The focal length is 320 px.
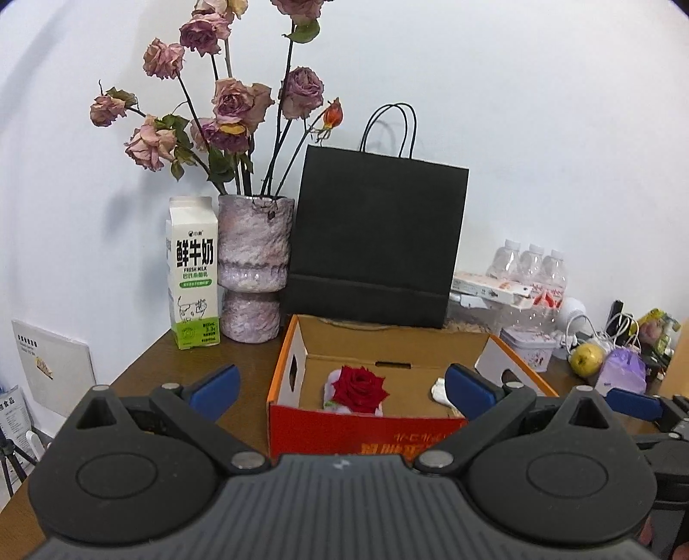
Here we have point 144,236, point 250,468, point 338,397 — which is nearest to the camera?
point 250,468

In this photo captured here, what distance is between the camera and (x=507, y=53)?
1.545 feet

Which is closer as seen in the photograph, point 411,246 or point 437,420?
point 437,420

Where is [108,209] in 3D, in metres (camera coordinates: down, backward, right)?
(-0.171, -0.554, -0.514)

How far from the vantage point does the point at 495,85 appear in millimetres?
495

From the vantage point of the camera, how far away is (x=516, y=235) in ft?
1.893

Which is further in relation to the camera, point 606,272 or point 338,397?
point 606,272

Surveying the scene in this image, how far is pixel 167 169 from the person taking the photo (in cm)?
53.9

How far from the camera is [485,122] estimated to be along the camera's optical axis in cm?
51.8

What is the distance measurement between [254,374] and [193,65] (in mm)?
594

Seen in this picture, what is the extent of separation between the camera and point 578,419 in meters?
0.075

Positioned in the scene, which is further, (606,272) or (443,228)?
(606,272)

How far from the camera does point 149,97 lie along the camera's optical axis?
0.492 meters

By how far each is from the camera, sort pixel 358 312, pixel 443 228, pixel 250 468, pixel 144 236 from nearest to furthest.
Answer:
pixel 250 468 < pixel 443 228 < pixel 358 312 < pixel 144 236

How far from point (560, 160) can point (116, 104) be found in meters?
0.832

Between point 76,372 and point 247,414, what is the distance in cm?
72.6

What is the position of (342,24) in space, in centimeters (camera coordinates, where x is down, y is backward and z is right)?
(-50.6, -46.5, -0.1)

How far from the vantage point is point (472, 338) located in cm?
49.1

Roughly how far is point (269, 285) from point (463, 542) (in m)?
0.464

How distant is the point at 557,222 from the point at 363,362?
50.4 centimetres

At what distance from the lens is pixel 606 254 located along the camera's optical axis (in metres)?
0.583

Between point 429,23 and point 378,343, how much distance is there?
62.2cm

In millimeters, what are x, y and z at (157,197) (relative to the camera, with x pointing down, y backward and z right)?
(-182, -552, -373)
